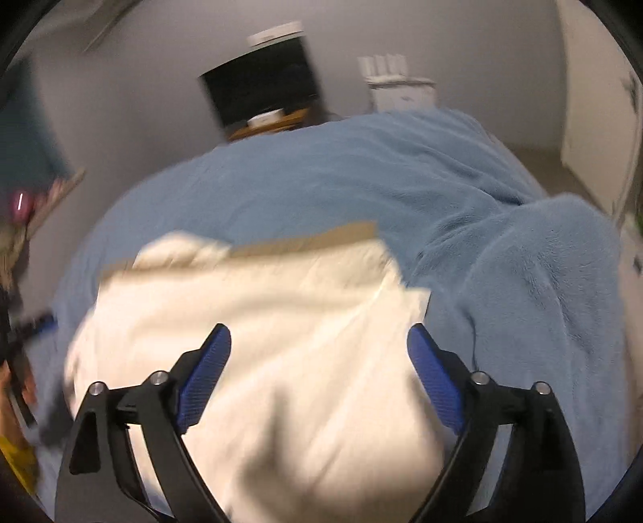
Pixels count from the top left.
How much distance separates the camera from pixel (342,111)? I'd estimate 1.386m.
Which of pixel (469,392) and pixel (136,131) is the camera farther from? My answer is pixel (136,131).
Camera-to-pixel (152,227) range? Roughly 0.612m from the viewpoint.
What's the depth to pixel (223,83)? 1.210m.
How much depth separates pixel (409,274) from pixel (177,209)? 0.332m behind.
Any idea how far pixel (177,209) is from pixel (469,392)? Estimated: 0.769m.
